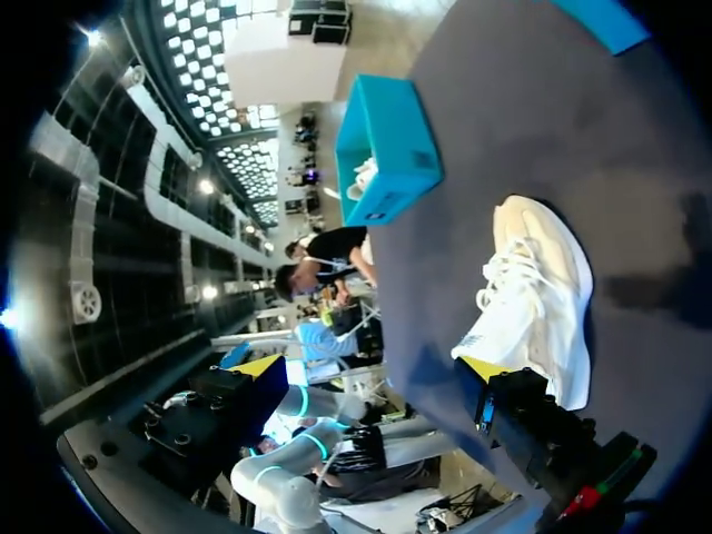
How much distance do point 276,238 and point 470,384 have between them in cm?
847.2

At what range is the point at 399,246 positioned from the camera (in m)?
0.695

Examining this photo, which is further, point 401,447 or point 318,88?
point 318,88

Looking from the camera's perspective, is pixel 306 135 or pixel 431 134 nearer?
pixel 431 134

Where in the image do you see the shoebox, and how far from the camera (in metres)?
[389, 134], 0.401 metres

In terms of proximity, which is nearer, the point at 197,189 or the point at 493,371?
the point at 493,371

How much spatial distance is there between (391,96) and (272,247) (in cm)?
827.6

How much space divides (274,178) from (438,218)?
8.573 meters

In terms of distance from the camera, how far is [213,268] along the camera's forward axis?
6672 millimetres

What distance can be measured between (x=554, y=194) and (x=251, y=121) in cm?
834.1

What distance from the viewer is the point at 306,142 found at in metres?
6.754

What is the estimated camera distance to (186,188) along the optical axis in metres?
5.281

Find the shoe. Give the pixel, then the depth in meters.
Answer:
(540,289), 0.182 meters

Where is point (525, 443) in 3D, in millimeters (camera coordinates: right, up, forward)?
(45, -49, 43)

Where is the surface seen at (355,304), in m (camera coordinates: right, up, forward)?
(-0.195, -0.375, 2.832)

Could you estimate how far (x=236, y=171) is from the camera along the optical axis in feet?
22.625

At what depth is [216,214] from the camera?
6852 mm

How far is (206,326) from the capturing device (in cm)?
606.7

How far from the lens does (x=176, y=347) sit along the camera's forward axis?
4.595 meters
